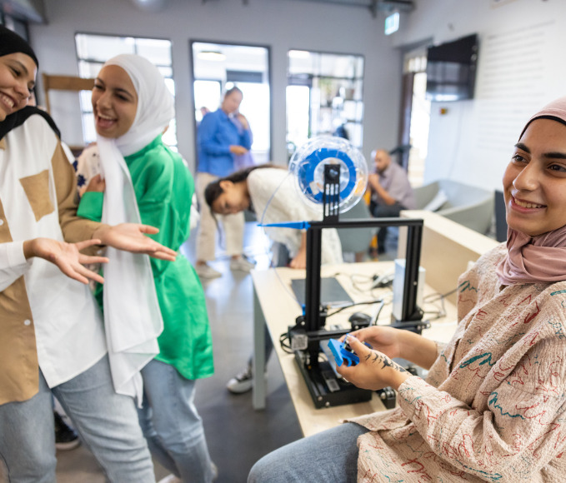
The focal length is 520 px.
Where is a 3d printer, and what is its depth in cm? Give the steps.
Location: (313, 311)
Endpoints: (336, 141), (338, 403)
Span in pixels = √((338 − 336)² + (403 − 141)²) = 262 px
Physical span ≈ 76.3 cm
Depth = focal length × physical span ÷ span in pixels = 520 × 76.3 ÷ 262 = 151.4 cm
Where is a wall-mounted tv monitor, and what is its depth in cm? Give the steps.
Location: (452, 70)
Endpoints: (439, 101), (468, 35)
Span in pixels = √((468 − 439)² + (101 − 35)²) = 72 px
Physical span ≈ 65.0 cm
Depth = focal length × physical span ÷ span in pixels = 520 × 65.0 ÷ 72 = 469.4 cm
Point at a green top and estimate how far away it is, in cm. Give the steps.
Location: (179, 274)
Endpoints: (144, 147), (196, 377)
Span in pixels = √((196 − 144)² + (377 − 147)²) = 236 px
Physical span ≈ 74.2 cm
Depth = focal length × physical span ÷ span in pixels = 520 × 74.2 ÷ 236 = 163.5 cm
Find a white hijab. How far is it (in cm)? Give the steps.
Location: (117, 209)
Endpoints: (127, 394), (137, 57)
Span in pixels = √((137 − 127)² + (394 − 57)²) = 337 px
Physical span ≈ 100.1 cm
Depth = focal length × physical span ÷ span in pixels = 520 × 100.1 ÷ 337 = 154.5 cm
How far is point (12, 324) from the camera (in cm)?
135.9
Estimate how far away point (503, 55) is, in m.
4.167
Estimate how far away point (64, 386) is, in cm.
144.5
